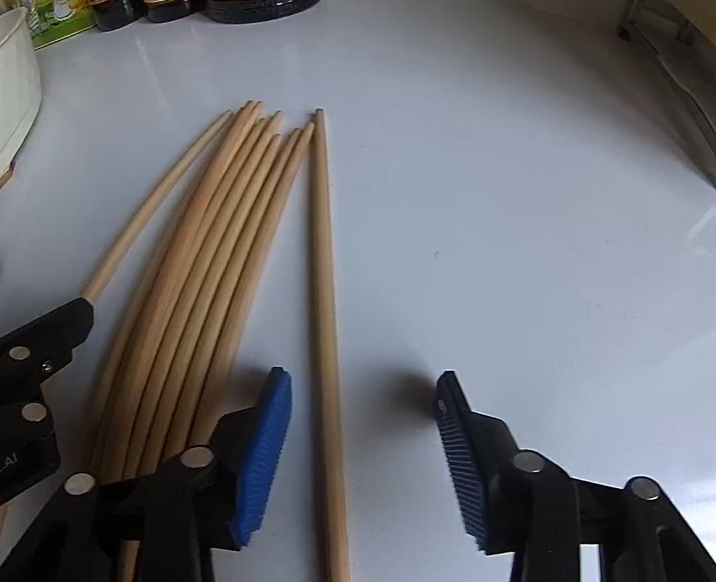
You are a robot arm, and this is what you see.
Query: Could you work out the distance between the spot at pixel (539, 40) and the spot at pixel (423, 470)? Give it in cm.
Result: About 31.0 cm.
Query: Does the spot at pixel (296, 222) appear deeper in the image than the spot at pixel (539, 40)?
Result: No.
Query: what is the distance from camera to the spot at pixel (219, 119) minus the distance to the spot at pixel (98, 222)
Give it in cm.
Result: About 2.7 cm.
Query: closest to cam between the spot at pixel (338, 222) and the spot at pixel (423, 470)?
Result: The spot at pixel (423, 470).
